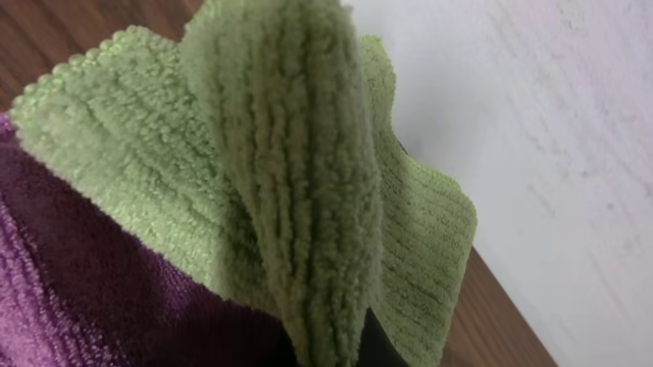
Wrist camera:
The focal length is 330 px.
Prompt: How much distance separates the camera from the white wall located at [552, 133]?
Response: approx. 230 mm

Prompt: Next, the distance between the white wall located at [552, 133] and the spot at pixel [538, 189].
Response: approx. 48 mm

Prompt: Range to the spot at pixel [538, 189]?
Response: approx. 256 mm

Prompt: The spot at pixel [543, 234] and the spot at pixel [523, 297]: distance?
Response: approx. 66 mm

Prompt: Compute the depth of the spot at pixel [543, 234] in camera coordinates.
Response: approx. 270 mm

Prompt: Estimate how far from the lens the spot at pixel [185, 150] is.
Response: approx. 79 mm

